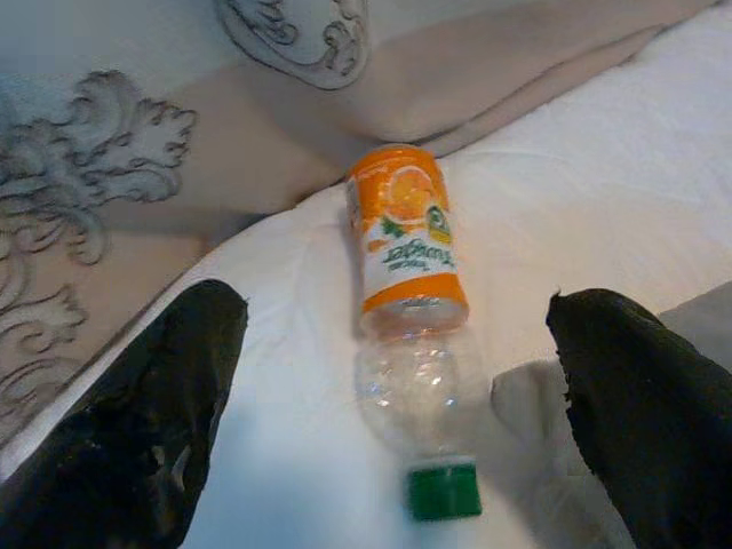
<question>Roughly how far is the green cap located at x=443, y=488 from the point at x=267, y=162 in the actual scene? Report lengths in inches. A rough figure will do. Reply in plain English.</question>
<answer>Somewhere around 8 inches.</answer>
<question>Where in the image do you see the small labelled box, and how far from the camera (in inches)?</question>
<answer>I don't see the small labelled box anywhere in the frame.</answer>
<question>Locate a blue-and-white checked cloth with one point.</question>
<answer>I don't see a blue-and-white checked cloth.</answer>
